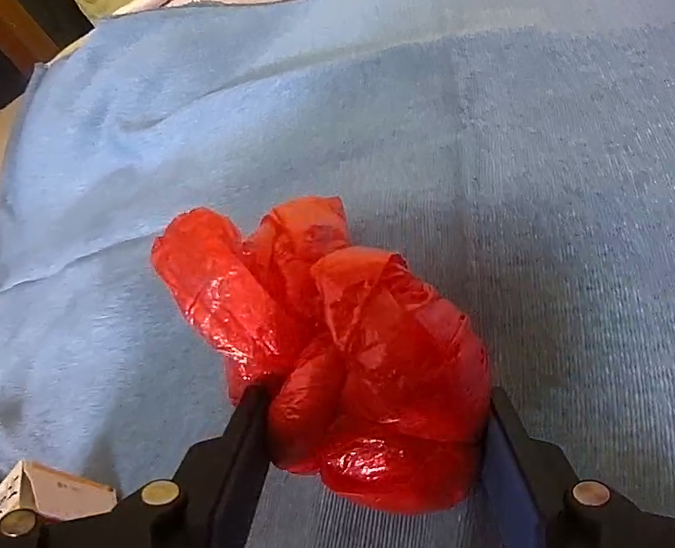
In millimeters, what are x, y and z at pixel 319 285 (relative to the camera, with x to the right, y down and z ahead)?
(-4, 2, 103)

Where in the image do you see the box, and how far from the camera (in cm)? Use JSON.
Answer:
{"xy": [50, 492], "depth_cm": 15.3}

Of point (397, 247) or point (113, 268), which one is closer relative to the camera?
point (397, 247)

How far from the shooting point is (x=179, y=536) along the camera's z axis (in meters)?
0.07

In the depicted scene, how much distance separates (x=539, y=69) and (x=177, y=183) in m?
0.23

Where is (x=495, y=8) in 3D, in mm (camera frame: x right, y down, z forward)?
(89, -153, 251)

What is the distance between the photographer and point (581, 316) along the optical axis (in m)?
0.13

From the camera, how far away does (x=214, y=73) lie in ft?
1.30

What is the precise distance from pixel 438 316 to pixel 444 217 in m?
0.09

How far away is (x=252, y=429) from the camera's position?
91mm

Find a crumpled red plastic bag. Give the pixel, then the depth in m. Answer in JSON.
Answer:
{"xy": [360, 341], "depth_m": 0.091}

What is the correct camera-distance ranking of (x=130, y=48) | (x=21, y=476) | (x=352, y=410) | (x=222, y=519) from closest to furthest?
(x=222, y=519) < (x=352, y=410) < (x=21, y=476) < (x=130, y=48)

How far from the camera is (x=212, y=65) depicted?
403 millimetres

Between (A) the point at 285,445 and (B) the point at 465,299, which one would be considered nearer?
(A) the point at 285,445

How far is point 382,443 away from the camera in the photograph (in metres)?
0.09

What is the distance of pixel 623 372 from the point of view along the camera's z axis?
4.61 inches

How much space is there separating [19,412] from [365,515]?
0.839 feet

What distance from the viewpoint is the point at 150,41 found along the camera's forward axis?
42.1 cm

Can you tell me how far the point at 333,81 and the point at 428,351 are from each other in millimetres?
233
